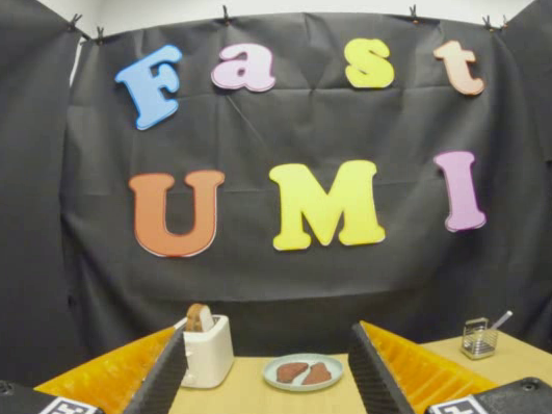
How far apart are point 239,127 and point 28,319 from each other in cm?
101.5

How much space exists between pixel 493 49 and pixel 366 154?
944 mm

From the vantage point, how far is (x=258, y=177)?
108.7cm

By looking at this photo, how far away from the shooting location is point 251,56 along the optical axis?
1.21 meters

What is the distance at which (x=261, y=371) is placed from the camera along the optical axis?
2.344 ft

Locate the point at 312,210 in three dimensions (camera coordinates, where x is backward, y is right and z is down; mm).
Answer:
(-1053, 113, 13)

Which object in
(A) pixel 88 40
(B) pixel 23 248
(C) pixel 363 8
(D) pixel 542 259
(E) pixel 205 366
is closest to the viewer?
(E) pixel 205 366

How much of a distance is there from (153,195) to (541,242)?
55.54 inches

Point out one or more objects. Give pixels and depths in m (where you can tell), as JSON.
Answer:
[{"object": "pale plate", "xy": [301, 373], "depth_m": 0.669}, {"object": "small wire basket", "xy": [479, 339]}, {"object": "white toaster", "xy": [208, 355], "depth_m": 0.660}]

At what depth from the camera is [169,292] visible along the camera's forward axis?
3.225ft

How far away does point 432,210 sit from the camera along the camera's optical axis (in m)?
1.04

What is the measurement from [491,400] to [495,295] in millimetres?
1178

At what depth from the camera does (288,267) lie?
1003mm

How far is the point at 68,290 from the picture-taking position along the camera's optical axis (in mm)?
963

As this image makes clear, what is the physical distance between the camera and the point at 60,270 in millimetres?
957

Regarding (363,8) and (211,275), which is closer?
(211,275)

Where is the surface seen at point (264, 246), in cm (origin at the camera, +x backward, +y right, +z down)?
(-102.2, -3.4, 13.5)

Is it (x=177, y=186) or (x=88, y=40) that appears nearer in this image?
(x=177, y=186)
